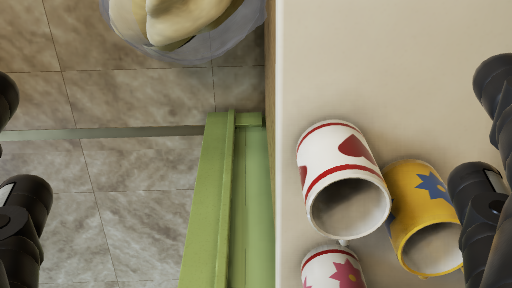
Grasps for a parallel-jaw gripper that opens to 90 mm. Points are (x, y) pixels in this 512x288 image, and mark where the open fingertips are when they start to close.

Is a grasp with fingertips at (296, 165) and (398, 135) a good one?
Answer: No

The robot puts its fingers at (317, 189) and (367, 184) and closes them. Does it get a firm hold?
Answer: No

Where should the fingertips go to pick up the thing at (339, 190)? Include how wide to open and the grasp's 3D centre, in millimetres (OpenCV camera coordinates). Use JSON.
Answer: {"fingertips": [[294, 200], [391, 172]], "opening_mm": 90, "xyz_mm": [78, 39, 392]}

